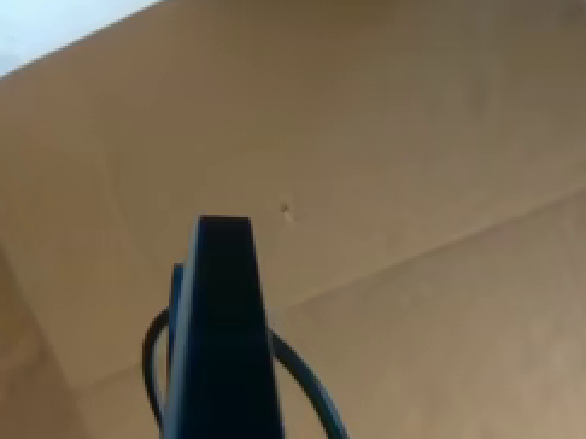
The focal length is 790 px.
What's the z-distance of pixel column 338, row 382 from the camera, in cm? Digits only.
102.2
Find the distance between pixel column 350, row 326 and the camera. [cm] Digits only.
101.5
What's the distance to pixel column 34, row 295 from the camera position, in cm? Digits only.
101.8
Depth reading at pixel column 307, row 198, in cm? Digits only.
99.6
Depth estimate for pixel column 237, row 150, please. [cm] Digits only.
99.0
What distance separates pixel column 232, row 133 from the camera, in cm? Digits only.
98.7
What is the depth value of pixel column 464, row 242, in cm? Digits only.
99.9
